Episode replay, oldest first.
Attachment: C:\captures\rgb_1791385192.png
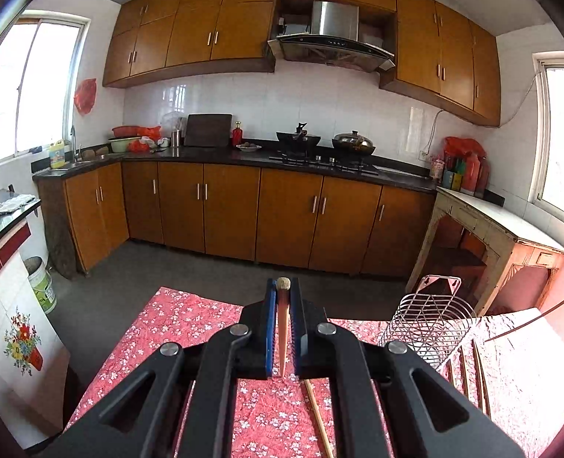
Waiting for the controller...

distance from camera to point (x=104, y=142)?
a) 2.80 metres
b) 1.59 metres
b) 1.59 metres
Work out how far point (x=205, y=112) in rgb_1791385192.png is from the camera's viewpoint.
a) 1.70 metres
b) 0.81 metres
a) 1.70 metres
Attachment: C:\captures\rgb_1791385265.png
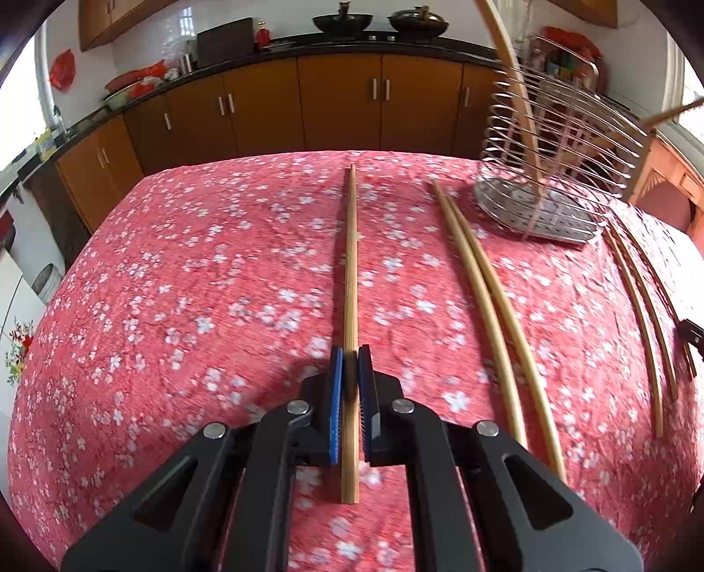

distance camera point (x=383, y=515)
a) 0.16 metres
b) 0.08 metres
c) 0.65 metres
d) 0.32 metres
b) 0.08 metres
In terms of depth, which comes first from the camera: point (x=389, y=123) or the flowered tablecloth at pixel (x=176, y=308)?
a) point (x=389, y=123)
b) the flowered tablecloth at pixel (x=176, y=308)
b) the flowered tablecloth at pixel (x=176, y=308)
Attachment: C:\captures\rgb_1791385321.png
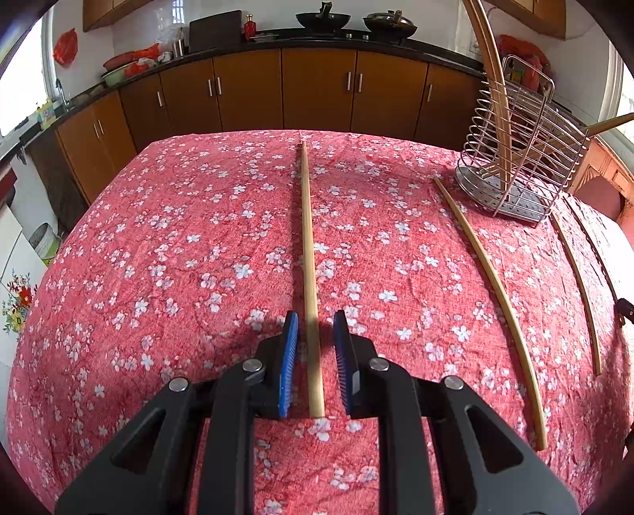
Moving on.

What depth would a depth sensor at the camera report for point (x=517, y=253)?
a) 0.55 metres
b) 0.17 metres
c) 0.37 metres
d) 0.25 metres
b) 0.17 metres
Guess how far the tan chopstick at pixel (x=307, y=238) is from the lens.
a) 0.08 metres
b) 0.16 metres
b) 0.16 metres
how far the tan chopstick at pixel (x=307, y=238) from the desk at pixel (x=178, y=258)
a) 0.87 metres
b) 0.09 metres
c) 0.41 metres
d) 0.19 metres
b) 0.09 metres
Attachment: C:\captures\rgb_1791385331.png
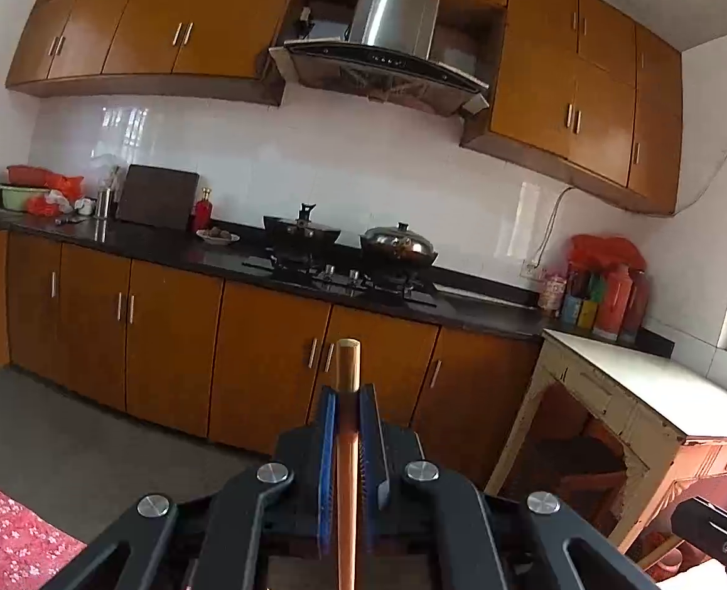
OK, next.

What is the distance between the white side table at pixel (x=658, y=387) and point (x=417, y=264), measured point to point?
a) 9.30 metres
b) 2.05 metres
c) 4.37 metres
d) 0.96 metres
d) 0.96 metres
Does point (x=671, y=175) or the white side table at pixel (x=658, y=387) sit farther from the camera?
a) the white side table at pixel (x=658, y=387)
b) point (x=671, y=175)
b) point (x=671, y=175)
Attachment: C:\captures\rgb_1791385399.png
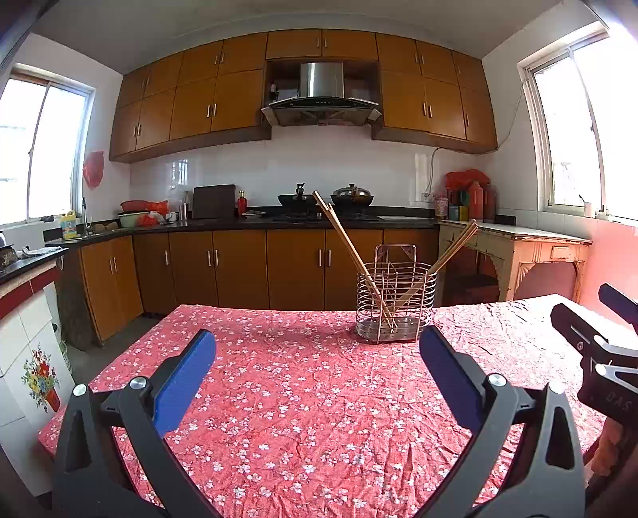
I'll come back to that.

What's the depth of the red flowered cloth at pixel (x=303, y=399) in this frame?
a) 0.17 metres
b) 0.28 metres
b) 0.28 metres
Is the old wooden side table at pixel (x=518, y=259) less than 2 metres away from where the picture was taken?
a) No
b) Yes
b) Yes
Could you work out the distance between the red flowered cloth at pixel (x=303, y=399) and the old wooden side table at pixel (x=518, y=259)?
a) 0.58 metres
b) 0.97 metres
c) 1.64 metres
b) 0.97 metres
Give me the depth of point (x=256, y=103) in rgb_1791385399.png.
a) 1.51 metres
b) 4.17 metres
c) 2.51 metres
a) 1.51 metres
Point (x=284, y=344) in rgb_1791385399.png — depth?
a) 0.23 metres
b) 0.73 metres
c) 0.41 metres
c) 0.41 metres
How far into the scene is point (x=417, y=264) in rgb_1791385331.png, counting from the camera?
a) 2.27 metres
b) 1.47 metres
b) 1.47 metres
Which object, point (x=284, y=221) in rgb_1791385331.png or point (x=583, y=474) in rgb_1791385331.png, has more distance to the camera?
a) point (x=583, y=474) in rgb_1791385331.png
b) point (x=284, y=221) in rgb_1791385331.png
b) point (x=284, y=221) in rgb_1791385331.png
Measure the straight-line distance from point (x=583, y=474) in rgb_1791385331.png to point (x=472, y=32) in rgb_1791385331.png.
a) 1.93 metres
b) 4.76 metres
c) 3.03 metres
a) 1.93 metres
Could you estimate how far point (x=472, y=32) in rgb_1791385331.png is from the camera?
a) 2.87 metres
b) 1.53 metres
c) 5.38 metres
b) 1.53 metres
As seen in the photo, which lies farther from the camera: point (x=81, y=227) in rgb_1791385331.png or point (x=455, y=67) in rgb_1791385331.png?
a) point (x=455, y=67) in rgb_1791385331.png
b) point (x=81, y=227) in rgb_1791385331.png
a) point (x=455, y=67) in rgb_1791385331.png
